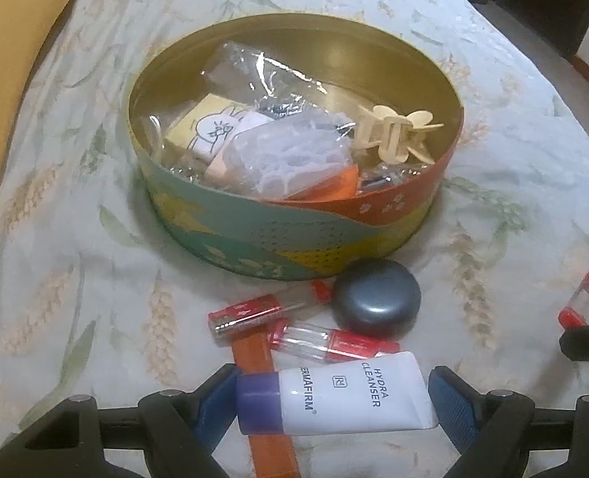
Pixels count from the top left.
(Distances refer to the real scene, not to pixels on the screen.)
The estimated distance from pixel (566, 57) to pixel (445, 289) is 252.5 cm.
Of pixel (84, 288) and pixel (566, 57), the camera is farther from pixel (566, 57).
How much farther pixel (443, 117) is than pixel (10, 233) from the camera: 5.3 cm.
